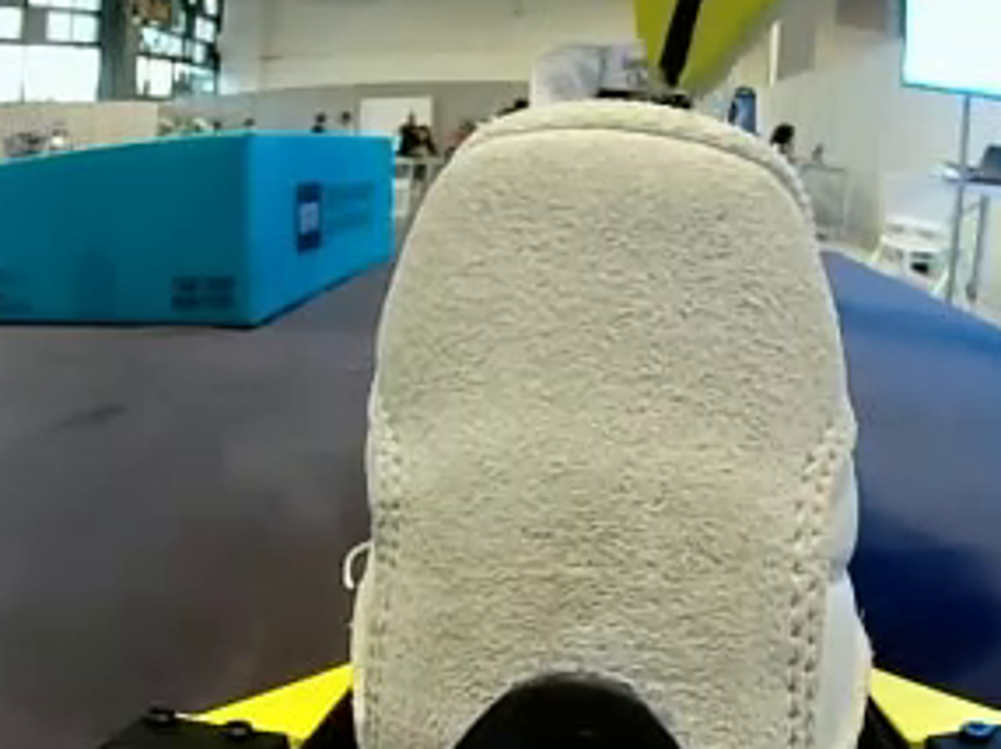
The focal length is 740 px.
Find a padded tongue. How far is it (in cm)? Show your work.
Position in the image: (607, 393)
Edge pixels: (367, 457), (852, 496)
Apparent span = sqrt((852 - 367)^2 + (496 - 457)^2) = 487 px
Actual span ≈ 6.0 cm
Distance = focal length * actual span / apparent span = 740 * 6.0 / 487 = 9.1 cm
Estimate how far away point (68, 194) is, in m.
0.443
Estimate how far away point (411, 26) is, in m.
6.447
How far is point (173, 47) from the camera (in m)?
5.763
